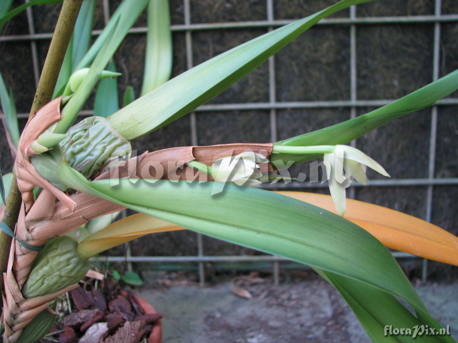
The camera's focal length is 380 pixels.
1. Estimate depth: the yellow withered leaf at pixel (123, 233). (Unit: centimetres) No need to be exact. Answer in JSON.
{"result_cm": 28}
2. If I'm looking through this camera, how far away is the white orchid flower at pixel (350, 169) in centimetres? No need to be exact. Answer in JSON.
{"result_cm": 22}
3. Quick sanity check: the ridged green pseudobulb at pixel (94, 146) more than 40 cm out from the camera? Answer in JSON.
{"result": false}
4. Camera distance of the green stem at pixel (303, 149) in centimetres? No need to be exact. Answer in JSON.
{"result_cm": 22}
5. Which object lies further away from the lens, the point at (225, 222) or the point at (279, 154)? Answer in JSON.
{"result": "point at (279, 154)"}
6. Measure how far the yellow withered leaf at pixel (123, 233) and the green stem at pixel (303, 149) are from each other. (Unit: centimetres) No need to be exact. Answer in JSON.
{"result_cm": 15}
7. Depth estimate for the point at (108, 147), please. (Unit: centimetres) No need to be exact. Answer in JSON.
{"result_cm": 25}
